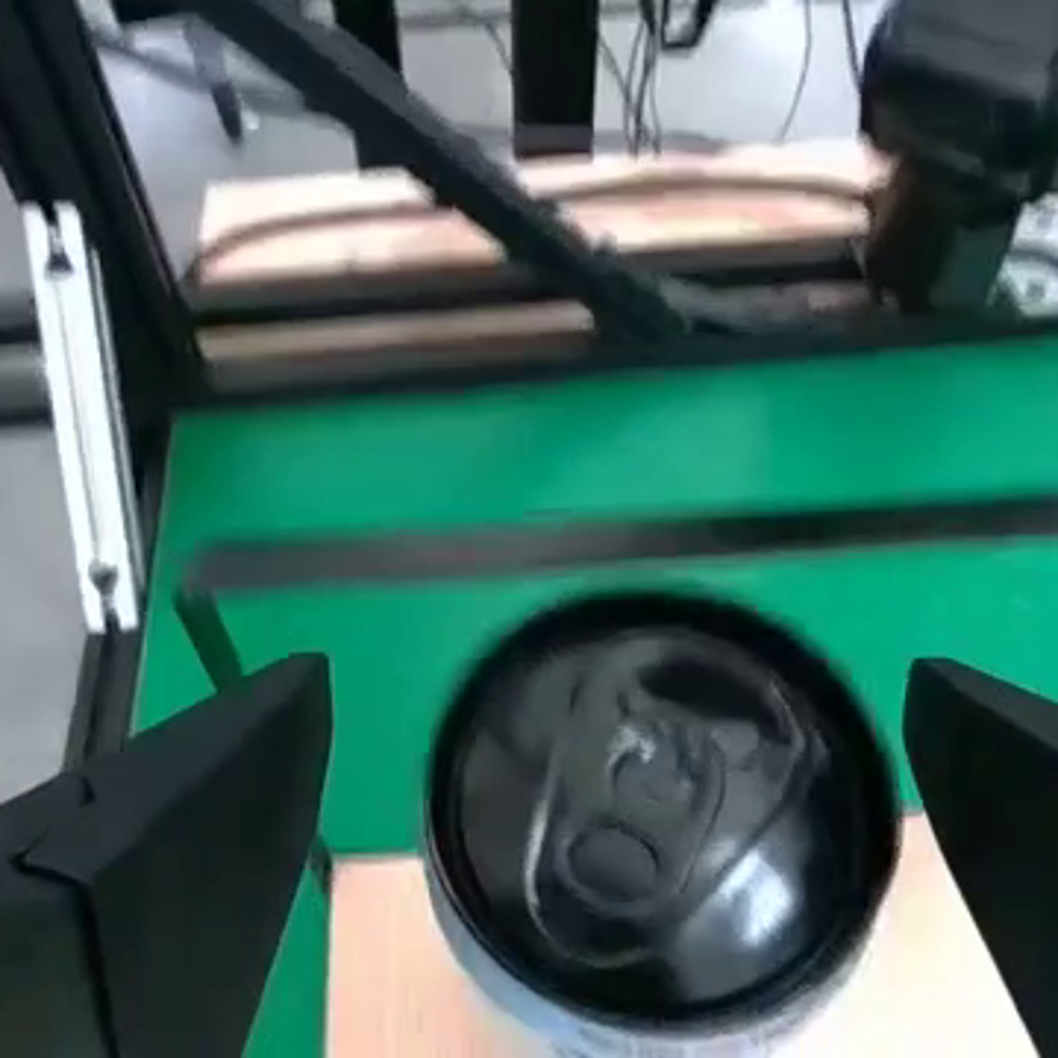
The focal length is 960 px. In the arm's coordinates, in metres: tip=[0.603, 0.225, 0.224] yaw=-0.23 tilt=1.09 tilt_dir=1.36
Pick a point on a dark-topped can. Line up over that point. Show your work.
Dark-topped can: pixel (656, 794)
Going straight down, the gripper lands at: (617, 739)
Gap right in the image ≈ 0.005 m
Gap up in the image ≈ -0.007 m
Image right, in the arm's axes = (cos(yaw), sin(yaw)) = (cos(-0.23), sin(-0.23)) = (0.974, -0.228)
Image up, in the arm's axes = (-sin(yaw), cos(yaw)) = (0.228, 0.974)
Move = gap right · image right + gap up · image up = 0.005 · (0.974, -0.228) + (-0.007) · (0.228, 0.974) = (0.003, -0.008) m
New position = tip + move = (0.603, 0.225) + (0.003, -0.008) = (0.606, 0.217) m
Distance to move = √(0.003² + (-0.008)²) = 0.009 m
Lined up already (within 0.02 m)? 0.009 < 0.02, so yes
